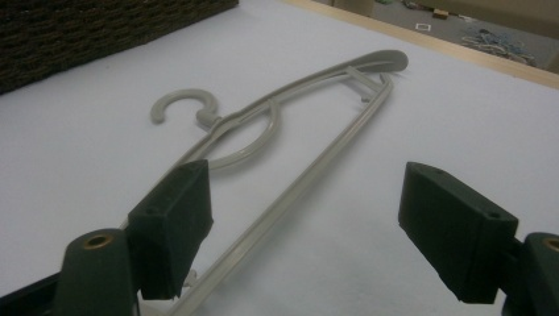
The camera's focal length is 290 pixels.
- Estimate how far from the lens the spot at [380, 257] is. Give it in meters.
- That's 0.190 meters.
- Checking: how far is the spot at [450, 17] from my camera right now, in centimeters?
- The depth is 206.4 centimeters.
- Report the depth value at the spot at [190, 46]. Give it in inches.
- 15.0 inches from the camera.
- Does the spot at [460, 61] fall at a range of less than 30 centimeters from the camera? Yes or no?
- No.
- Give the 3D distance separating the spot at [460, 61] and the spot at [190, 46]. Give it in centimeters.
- Roughly 35.6 centimeters.
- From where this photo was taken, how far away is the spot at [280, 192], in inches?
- 8.9 inches from the camera.
